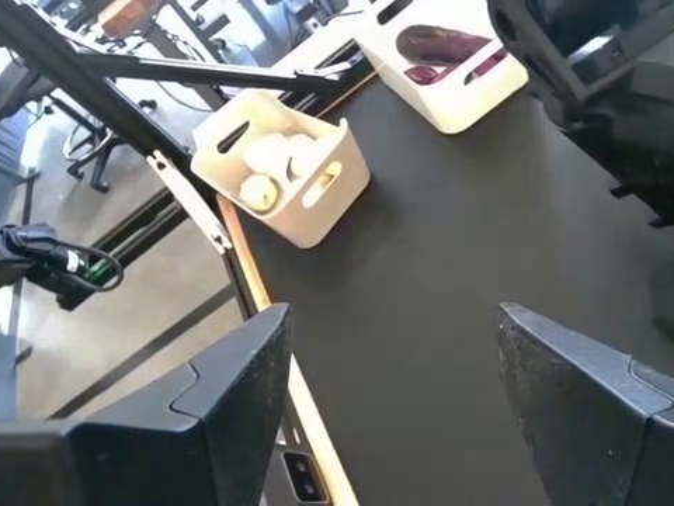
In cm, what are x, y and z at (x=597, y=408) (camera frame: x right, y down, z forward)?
(3.9, 2.3, 6.7)

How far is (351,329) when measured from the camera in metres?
0.447

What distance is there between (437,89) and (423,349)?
0.827ft

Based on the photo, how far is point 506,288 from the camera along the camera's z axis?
38.9cm

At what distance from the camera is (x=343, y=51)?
647 mm

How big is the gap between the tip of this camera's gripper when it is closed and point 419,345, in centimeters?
30.7

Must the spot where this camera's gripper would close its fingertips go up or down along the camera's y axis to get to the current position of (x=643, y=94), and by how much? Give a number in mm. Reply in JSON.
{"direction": "up", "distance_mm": 88}

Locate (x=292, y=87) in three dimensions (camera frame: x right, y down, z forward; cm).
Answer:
(-5.7, -21.7, 60.4)

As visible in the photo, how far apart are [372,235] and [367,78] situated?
0.260 meters

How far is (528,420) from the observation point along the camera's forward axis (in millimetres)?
89

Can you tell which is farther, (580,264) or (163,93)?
(163,93)

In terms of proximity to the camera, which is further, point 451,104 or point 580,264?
point 451,104

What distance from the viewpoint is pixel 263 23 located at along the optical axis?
9.051ft

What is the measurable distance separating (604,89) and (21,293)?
308.0cm

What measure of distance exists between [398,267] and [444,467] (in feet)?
0.611

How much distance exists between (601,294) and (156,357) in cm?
176.1

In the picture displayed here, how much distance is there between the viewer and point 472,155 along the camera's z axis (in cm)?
47.7

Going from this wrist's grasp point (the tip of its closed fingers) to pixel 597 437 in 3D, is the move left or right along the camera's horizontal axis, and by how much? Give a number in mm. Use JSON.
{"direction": "right", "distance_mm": 23}

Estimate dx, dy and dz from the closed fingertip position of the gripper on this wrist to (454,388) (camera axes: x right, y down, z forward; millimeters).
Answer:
(80, 93, 262)

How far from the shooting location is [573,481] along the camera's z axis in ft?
0.241

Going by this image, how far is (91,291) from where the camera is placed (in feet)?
2.295

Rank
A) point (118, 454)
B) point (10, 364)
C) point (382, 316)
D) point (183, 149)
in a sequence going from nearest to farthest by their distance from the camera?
point (118, 454), point (382, 316), point (183, 149), point (10, 364)

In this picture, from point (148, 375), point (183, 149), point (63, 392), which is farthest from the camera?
point (63, 392)

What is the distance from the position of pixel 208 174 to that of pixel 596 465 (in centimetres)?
56.8

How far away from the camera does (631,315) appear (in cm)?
33.1

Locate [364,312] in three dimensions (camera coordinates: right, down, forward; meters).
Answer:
(0.027, 0.058, 0.449)

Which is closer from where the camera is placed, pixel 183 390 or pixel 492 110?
pixel 183 390
